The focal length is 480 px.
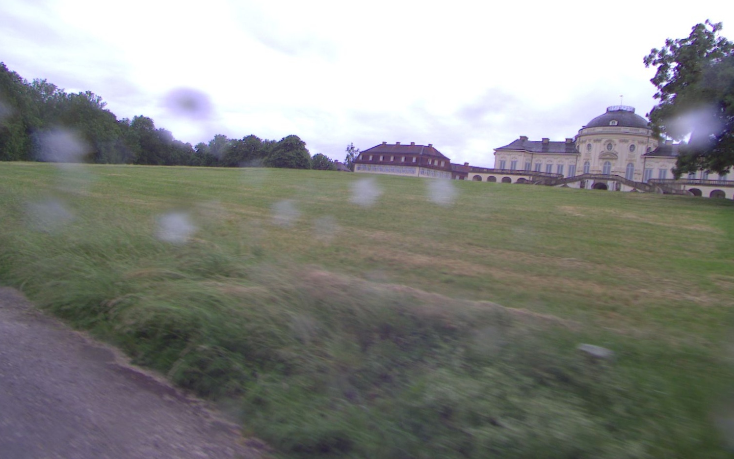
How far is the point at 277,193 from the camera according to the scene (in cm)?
2340

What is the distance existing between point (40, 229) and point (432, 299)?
6.18m

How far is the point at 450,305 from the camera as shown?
4.98 metres

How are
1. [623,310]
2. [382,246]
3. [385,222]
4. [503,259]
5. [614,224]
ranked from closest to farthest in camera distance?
[623,310], [503,259], [382,246], [385,222], [614,224]

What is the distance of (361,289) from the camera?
5.13 m

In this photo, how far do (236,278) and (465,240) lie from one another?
697 centimetres

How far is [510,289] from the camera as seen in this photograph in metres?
7.05

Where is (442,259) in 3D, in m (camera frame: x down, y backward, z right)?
(0.56, -9.29, 1.46)

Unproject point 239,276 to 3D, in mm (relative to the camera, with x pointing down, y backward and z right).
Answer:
(549, -6052, -1557)

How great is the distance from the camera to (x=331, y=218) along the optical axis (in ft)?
48.6

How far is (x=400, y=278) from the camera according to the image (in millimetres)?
7411

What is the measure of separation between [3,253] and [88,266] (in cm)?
298

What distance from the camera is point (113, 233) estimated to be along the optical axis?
288 inches

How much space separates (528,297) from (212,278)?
4.21 m

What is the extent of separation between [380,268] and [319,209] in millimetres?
9218

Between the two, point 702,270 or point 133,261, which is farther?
point 702,270

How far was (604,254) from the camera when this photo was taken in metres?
10.6

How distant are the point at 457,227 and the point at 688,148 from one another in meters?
27.0

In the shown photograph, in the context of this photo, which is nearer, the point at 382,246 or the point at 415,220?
the point at 382,246

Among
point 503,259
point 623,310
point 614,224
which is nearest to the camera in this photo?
point 623,310

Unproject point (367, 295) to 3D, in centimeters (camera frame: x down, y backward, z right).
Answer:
(64, -488, 1)

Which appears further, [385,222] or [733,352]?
[385,222]

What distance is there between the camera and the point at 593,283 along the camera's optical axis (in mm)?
8072
